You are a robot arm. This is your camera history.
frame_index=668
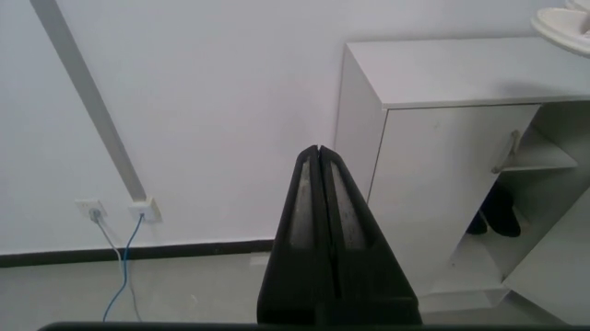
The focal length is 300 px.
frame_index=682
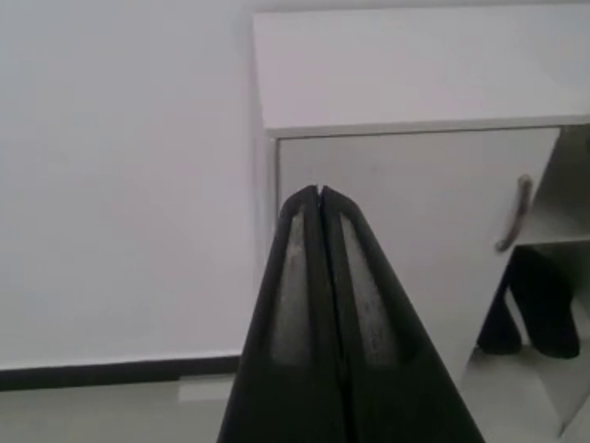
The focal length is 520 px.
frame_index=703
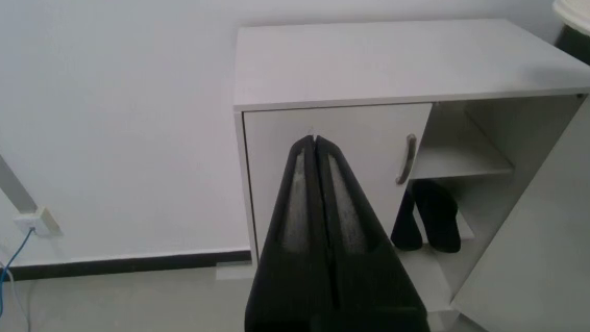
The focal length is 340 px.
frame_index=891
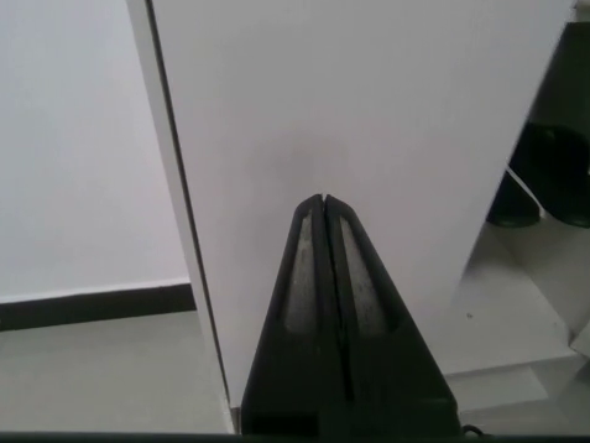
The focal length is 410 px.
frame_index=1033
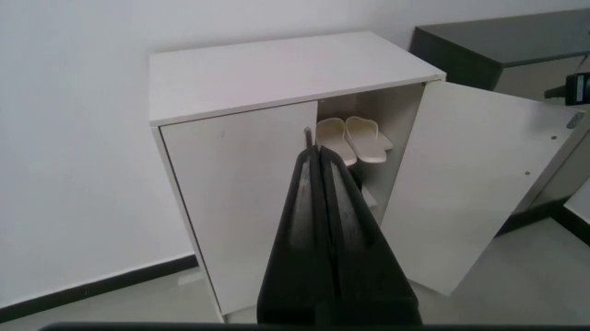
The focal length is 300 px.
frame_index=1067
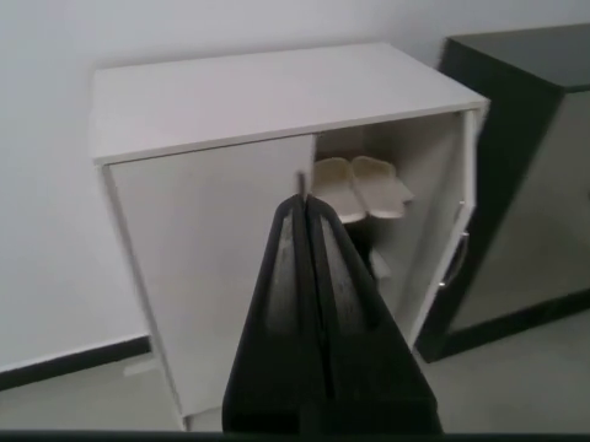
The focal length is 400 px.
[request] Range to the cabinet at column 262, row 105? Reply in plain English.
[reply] Maybe 47.7 centimetres.
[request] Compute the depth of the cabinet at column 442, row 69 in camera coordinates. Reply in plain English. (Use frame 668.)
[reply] Roughly 48.3 centimetres from the viewpoint.
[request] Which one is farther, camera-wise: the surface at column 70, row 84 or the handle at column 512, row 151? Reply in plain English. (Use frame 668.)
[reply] The surface at column 70, row 84 is the farther one.
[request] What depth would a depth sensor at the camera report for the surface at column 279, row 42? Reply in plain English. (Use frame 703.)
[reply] Close to 52.1 centimetres.
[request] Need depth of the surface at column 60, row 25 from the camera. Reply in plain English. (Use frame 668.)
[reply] 54.8 centimetres, roughly.
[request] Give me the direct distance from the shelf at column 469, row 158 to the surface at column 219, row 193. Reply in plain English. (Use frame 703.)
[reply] I'd say 55.7 centimetres.
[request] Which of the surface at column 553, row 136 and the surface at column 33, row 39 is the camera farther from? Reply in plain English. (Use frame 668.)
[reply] The surface at column 553, row 136 sits farther back.
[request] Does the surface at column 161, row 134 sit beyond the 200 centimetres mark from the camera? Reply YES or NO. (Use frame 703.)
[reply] NO
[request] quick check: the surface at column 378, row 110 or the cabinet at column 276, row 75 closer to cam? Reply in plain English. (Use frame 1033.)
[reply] Should be the cabinet at column 276, row 75.
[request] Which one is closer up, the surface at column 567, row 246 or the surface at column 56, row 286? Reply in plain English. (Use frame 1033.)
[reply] the surface at column 56, row 286
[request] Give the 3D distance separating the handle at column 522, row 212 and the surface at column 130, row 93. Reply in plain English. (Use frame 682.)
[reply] Approximately 46.8 centimetres.
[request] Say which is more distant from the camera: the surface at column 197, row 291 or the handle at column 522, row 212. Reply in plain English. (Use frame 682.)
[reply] I think the surface at column 197, row 291.
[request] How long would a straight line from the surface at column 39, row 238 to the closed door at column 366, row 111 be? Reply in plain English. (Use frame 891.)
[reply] roughly 54.2 centimetres
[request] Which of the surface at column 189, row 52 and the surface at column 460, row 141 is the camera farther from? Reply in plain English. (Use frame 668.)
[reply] Farther: the surface at column 189, row 52
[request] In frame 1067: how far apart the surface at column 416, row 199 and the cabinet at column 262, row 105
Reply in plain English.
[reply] Best guess: 35.0 centimetres.
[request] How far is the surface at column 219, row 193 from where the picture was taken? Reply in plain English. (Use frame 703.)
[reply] It's about 84.9 centimetres away.
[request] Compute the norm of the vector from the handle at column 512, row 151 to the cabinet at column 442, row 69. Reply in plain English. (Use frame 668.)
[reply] Somewhere around 17.2 centimetres.
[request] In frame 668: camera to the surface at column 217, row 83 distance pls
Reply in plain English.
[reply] Estimated at 64.8 centimetres.
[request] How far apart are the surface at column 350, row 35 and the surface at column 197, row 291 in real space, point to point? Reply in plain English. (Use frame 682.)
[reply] The distance is about 52.9 centimetres.
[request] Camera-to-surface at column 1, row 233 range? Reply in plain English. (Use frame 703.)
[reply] It's about 85.7 centimetres away.
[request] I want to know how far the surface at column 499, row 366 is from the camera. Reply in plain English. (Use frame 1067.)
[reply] Maybe 113.0 centimetres.
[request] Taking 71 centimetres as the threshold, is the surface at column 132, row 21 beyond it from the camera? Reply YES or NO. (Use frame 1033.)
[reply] NO
